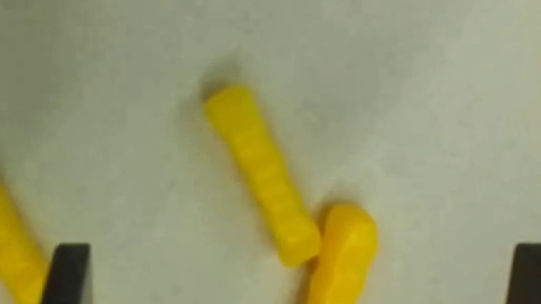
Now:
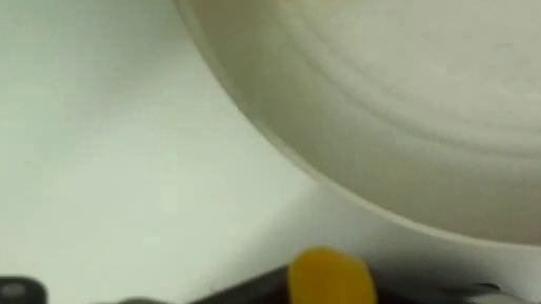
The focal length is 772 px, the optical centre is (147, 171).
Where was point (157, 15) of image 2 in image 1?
out of view
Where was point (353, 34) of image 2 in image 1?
out of view
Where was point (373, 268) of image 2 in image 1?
on the gripper
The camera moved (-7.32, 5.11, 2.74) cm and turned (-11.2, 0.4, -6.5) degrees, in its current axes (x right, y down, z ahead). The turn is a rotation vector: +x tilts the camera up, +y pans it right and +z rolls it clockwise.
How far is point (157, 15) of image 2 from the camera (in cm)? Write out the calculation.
In image 1: out of view, so can't triangulate
Estimated depth ≈ 20.8 cm
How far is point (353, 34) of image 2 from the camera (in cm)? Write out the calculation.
In image 1: out of view, so can't triangulate
Estimated depth ≈ 20.6 cm
